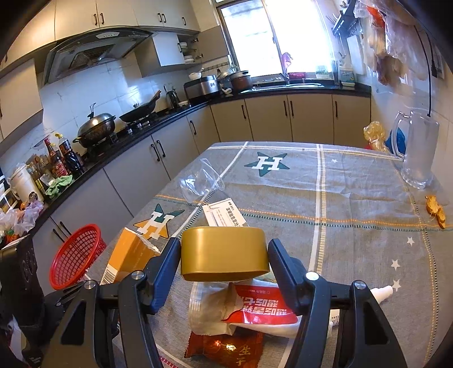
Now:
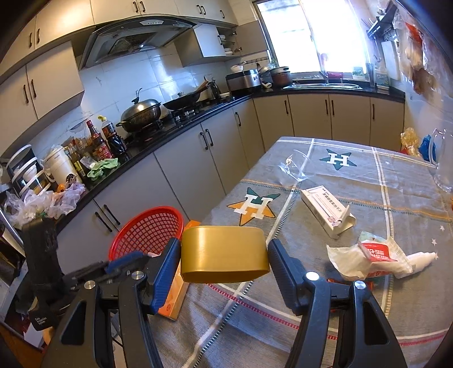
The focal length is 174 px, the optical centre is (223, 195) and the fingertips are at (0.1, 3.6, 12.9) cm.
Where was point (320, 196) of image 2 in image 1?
[222, 212]
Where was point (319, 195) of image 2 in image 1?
[221, 211]
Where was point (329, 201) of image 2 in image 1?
[231, 217]
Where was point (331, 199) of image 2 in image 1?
[234, 215]
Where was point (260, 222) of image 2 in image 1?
[154, 243]
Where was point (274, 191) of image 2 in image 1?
[180, 207]
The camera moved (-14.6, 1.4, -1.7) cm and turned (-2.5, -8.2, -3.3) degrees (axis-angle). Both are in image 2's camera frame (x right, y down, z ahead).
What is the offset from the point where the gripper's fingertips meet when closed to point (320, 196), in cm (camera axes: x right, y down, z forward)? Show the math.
In image 1: (222, 212)
Lens distortion: too large to triangulate
Depth by eye ≈ 28.8 cm
Right of the camera ≈ 18.2 cm
Down from the camera ≈ 0.1 cm
From the fingertips = (right, down, depth) - fingertips = (18.2, 0.1, 28.8) - (0.1, 3.6, 12.9) = (18.1, -3.5, 15.9) cm
Between the fingers? no
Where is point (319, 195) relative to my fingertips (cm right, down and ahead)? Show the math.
In image 1: (221, 211)
Lens distortion: too large to triangulate
Depth by eye ≈ 29.1 cm
Right of the camera ≈ 18.0 cm
Down from the camera ≈ 0.0 cm
From the fingertips = (right, down, depth) - fingertips = (18.0, 0.0, 29.1) - (0.1, 3.6, 12.9) = (17.9, -3.6, 16.2) cm
Between the fingers? no
